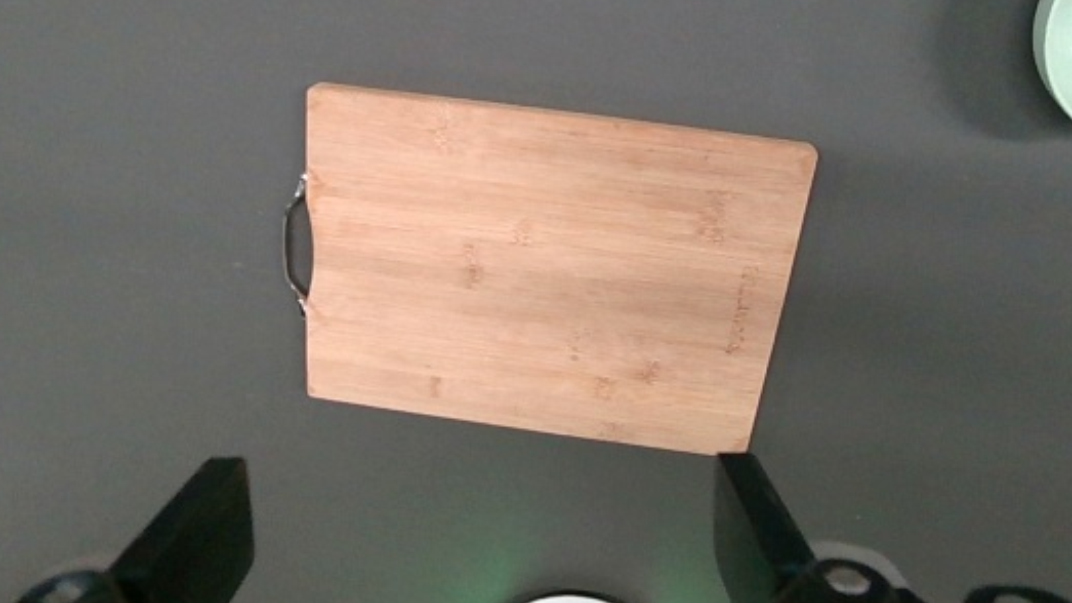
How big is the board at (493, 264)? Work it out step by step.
Physical size ≈ 32.6 cm
Edges: (311, 240), (781, 302)
Apparent size = √((781 - 311)² + (302 - 240)²) = 474 px
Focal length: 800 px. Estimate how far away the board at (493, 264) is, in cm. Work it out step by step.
Depth = focal length × physical size / apparent size = 800 × 32.6 / 474 = 55.0 cm
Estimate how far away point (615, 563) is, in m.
0.630
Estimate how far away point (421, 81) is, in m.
0.518
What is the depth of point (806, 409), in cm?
57.1
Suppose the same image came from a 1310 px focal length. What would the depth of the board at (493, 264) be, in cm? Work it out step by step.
Depth = focal length × physical size / apparent size = 1310 × 32.6 / 474 = 90.1 cm
